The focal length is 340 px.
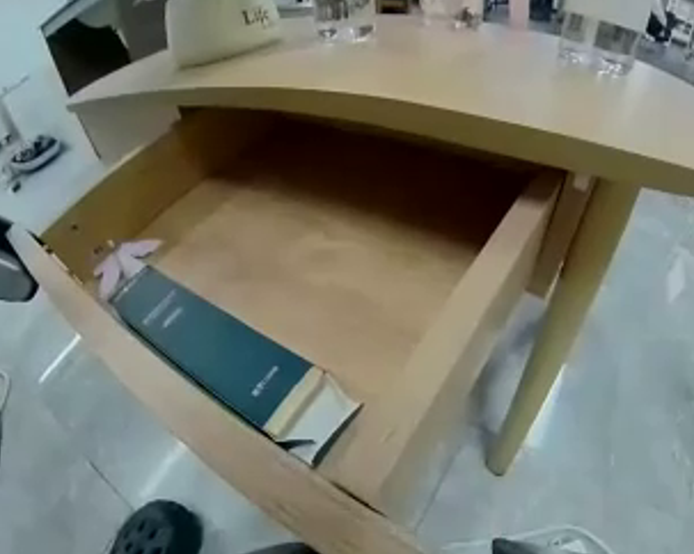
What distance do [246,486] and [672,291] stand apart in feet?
3.148

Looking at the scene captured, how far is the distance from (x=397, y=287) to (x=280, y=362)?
9.3 centimetres

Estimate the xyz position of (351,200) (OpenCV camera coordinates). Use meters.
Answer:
(0.003, -0.065, 0.302)

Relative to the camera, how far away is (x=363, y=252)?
255mm

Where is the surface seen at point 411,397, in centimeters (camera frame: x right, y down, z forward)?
(2.1, 4.0, 10.9)

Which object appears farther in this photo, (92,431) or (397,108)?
(92,431)

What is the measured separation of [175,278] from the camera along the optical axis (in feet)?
0.912

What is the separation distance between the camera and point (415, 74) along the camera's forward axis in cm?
21.3

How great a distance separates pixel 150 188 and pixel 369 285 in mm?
246

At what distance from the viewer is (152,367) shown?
5.24 inches

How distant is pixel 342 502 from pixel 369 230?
21.4 centimetres

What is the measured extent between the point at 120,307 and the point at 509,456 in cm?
45.3

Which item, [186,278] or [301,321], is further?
[186,278]

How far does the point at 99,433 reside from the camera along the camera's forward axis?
1.819ft

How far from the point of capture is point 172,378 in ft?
0.415

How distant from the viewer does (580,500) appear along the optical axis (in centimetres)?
35.1

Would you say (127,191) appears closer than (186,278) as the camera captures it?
No

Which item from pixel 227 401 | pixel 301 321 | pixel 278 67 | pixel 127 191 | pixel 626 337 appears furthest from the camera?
pixel 626 337

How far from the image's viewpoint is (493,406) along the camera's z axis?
0.488m

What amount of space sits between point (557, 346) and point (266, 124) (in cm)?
39.0

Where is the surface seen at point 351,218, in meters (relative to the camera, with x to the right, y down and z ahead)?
(0.003, -0.047, 0.285)

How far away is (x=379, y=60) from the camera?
0.837 feet

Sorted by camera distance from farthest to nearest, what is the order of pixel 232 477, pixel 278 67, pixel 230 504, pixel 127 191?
pixel 230 504
pixel 127 191
pixel 278 67
pixel 232 477
